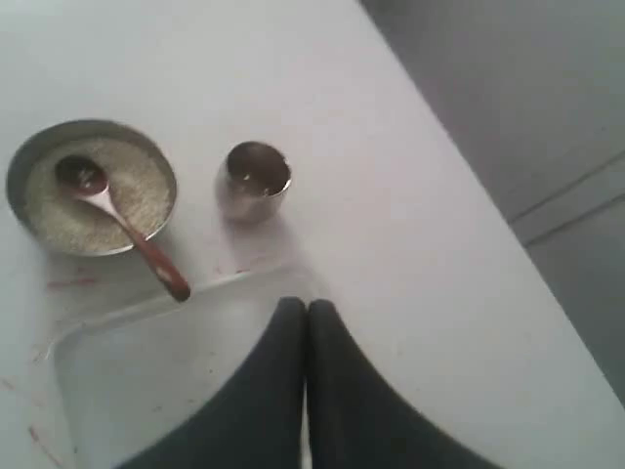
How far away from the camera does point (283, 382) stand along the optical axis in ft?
0.27

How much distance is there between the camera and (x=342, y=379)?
83mm

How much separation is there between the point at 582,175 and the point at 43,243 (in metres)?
0.99

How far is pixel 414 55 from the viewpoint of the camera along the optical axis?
4.254ft

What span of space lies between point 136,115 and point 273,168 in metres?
0.19

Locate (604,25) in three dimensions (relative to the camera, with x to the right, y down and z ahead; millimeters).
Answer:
(535, -340, 888)

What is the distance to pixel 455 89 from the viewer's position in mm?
1220

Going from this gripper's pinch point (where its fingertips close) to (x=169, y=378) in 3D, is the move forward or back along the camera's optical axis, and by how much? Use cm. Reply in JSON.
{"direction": "forward", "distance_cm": 32.1}

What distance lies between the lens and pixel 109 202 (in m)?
0.46

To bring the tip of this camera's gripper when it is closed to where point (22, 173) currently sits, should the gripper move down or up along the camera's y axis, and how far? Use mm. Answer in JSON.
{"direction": "up", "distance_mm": 67}

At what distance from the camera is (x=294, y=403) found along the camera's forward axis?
0.08 metres

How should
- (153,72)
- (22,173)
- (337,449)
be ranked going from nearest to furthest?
(337,449) → (22,173) → (153,72)

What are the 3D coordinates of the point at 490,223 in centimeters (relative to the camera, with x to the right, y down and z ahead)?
(24.3, 1.6, 65.5)

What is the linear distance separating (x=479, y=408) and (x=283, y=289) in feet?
0.81

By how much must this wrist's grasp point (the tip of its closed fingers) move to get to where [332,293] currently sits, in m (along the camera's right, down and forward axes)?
(0.022, 0.057, 0.410)

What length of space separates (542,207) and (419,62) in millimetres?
494

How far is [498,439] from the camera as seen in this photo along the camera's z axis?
51.2 centimetres

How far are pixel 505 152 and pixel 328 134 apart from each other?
672 mm

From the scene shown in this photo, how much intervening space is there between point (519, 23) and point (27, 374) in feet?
3.48

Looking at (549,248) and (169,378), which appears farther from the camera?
(549,248)

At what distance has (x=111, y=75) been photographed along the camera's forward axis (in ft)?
1.93

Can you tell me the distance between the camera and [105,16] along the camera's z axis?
2.078 feet

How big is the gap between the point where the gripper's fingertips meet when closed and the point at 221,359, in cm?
36.9

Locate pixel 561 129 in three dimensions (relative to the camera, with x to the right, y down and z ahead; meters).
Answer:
(0.525, -0.172, 1.021)

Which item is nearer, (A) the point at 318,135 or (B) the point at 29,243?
(B) the point at 29,243

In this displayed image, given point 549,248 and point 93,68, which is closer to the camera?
point 93,68

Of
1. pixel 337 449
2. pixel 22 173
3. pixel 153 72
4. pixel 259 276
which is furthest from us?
pixel 153 72
